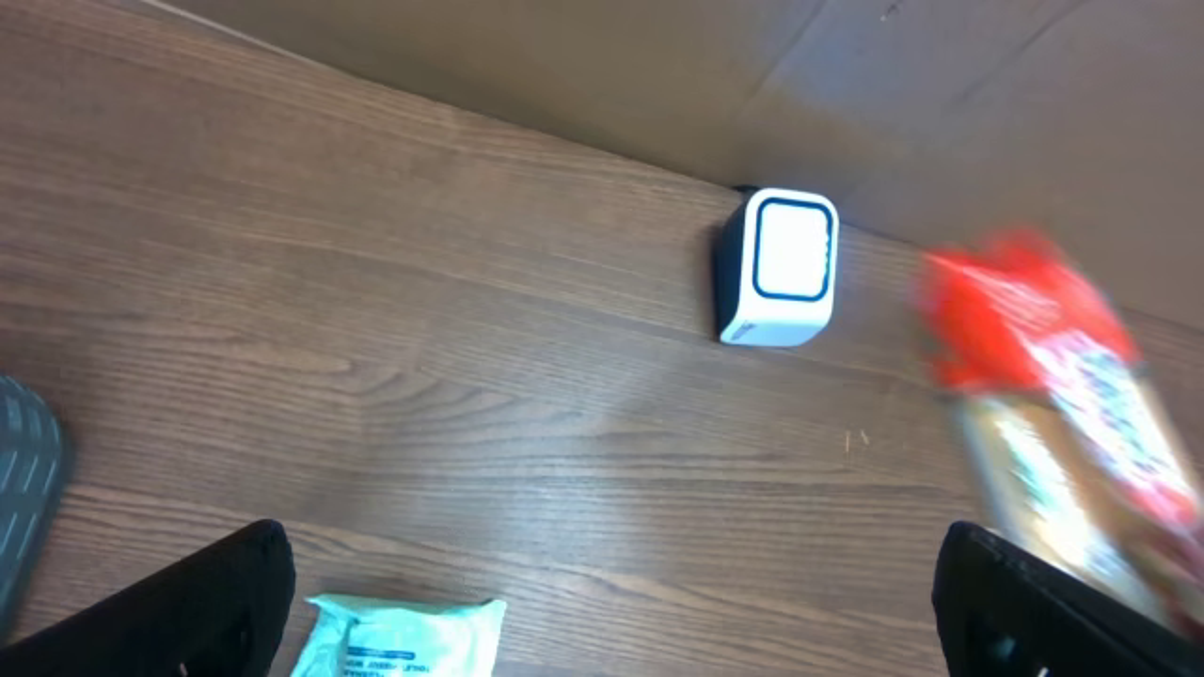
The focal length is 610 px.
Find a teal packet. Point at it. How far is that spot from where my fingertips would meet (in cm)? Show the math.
Where the fingertips would meet: pixel (600, 556), depth ≈ 9.5 cm
Teal packet: pixel (379, 638), depth ≈ 40.4 cm
Forward = object depth - fingertip depth = 40.4 - 9.5 = 30.9 cm
Right of the fingertips ≈ -15.1 cm
Down from the fingertips ≈ 16.5 cm
Straight-line distance = √(forward² + right² + down²) = √(30.9² + (-15.1)² + 16.5²) = 38.1 cm
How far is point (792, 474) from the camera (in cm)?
54.5
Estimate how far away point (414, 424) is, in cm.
47.4
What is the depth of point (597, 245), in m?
0.562
